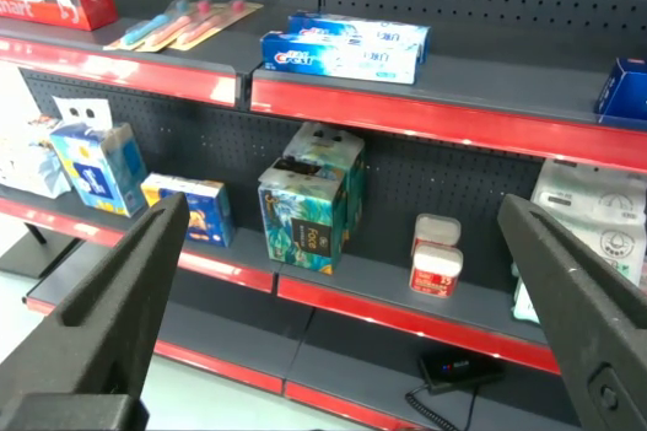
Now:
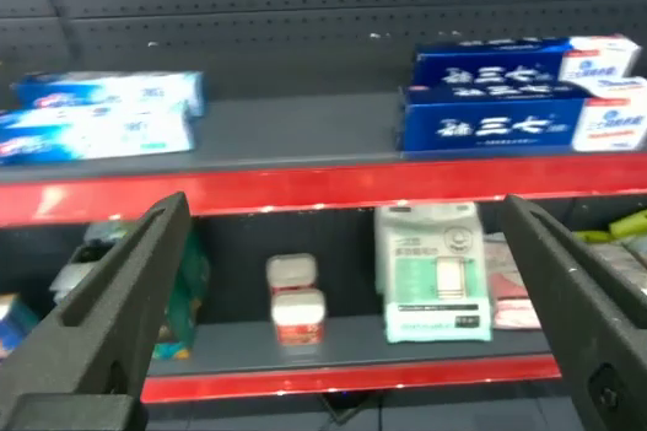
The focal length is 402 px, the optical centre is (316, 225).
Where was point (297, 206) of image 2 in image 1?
[491, 145]
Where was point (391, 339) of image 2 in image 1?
[516, 315]
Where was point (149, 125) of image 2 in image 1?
[389, 57]
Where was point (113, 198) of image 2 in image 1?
[348, 107]
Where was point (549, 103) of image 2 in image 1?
out of view
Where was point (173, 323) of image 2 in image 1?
[332, 239]
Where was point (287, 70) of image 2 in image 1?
[496, 43]
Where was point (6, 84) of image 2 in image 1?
[271, 20]
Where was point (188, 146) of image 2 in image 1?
[411, 81]
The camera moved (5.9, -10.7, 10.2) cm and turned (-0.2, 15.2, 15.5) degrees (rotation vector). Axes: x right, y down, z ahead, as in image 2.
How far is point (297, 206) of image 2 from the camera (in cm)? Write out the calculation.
Match in image 1: (491, 145)
Lens distortion: small
Corrected for the turn = (491, 145) rotated by (0.2, -15.2, -15.5) degrees = (351, 122)
Disparity in y = 122 - 206 = -84 px
Pixels from centre = 122 - 225 = -103 px
Depth = (focal length × move down - pixels from centre × move ahead) / disparity = (402 × (-10.7) - (-103) × 10.2) / (-84) = (-4301.4 - (-1050.6)) / (-84) = -3250.8 / (-84) = 38.7 cm
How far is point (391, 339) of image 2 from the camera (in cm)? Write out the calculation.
Match in image 1: (516, 315)
Lens distortion: small
Corrected for the turn = (516, 315) rotated by (0.2, -15.2, -15.5) degrees = (411, 267)
Disparity in y = 267 - 339 = -72 px
Pixels from centre = 267 - 225 = 42 px
Depth = (focal length × move down - pixels from centre × move ahead) / disparity = (402 × (-10.7) - 42 × 10.2) / (-72) = (-4301.4 - 428.4) / (-72) = -4729.8 / (-72) = 65.7 cm
